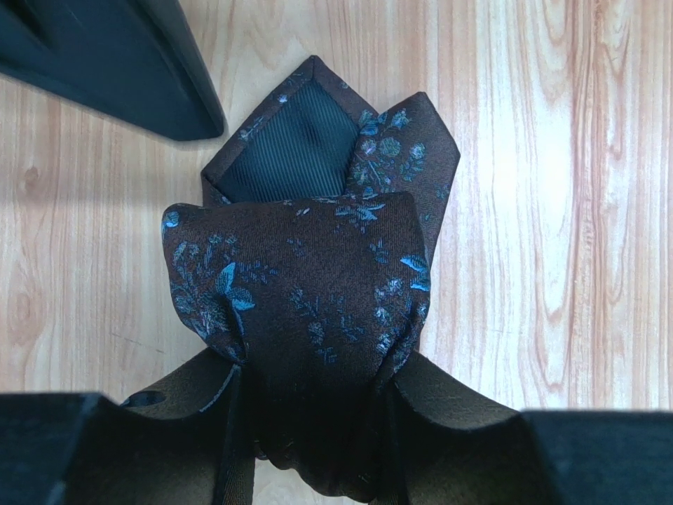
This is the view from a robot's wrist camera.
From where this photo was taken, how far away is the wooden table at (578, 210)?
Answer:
16 cm
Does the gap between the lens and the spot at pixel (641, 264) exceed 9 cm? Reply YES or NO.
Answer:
YES
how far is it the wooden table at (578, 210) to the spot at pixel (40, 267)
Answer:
19 cm
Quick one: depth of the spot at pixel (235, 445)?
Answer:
8 cm
